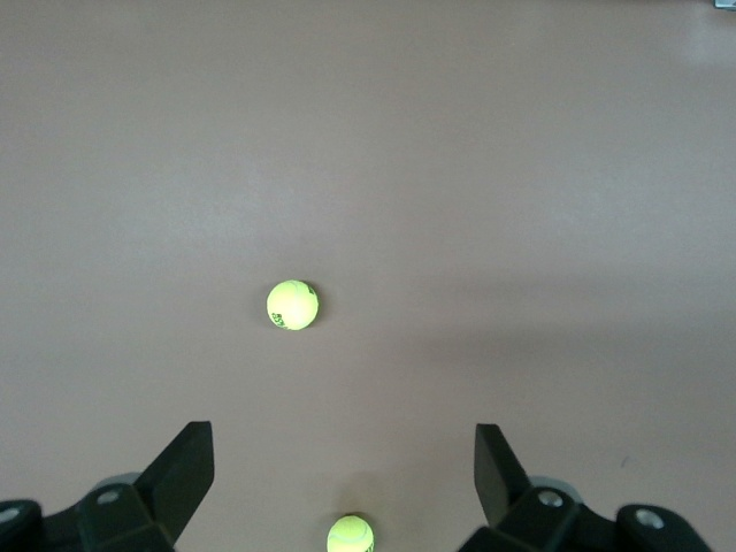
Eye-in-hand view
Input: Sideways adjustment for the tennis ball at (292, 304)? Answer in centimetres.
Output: Best guess: 9.3 centimetres left.
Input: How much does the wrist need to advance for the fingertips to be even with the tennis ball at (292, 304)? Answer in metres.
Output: Estimated 0.420 metres.
